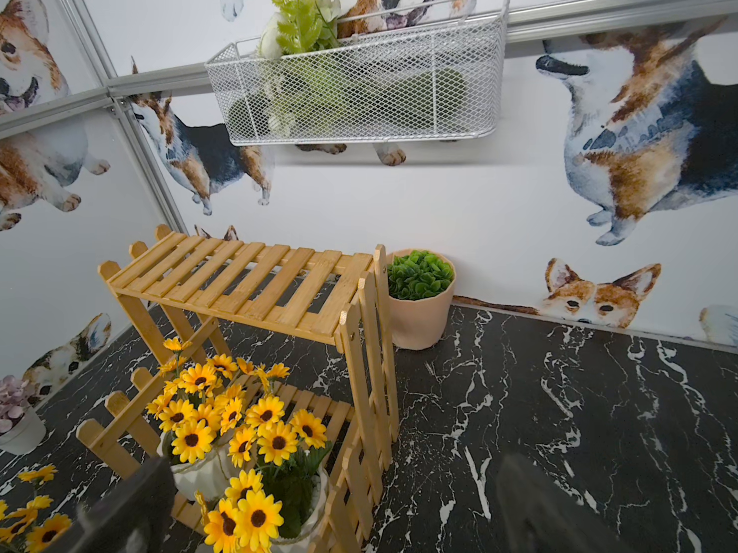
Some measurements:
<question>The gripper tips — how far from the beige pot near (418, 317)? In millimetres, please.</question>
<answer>446 millimeters</answer>
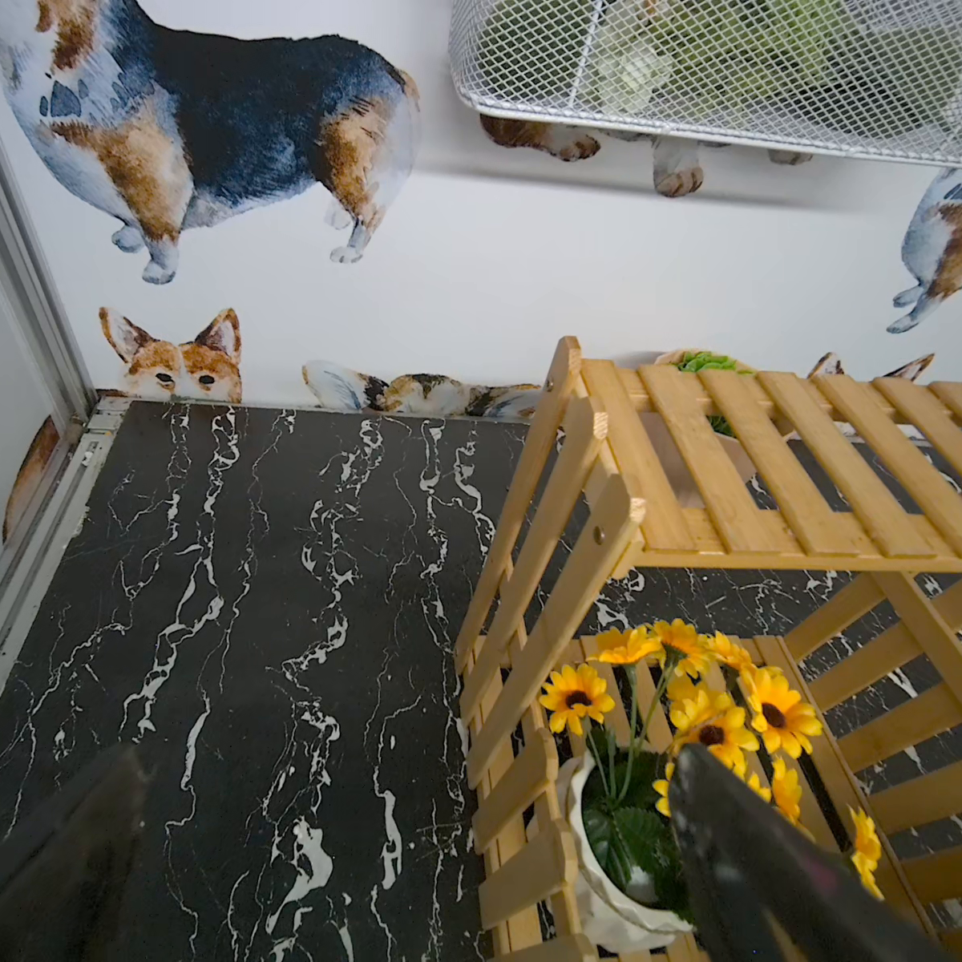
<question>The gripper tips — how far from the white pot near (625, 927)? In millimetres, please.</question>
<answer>251 millimeters</answer>
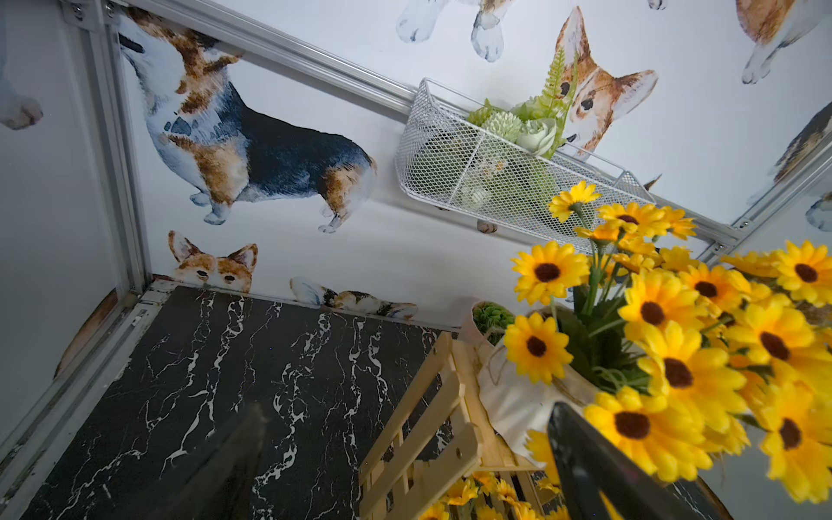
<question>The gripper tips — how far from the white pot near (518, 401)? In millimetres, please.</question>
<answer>142 millimeters</answer>
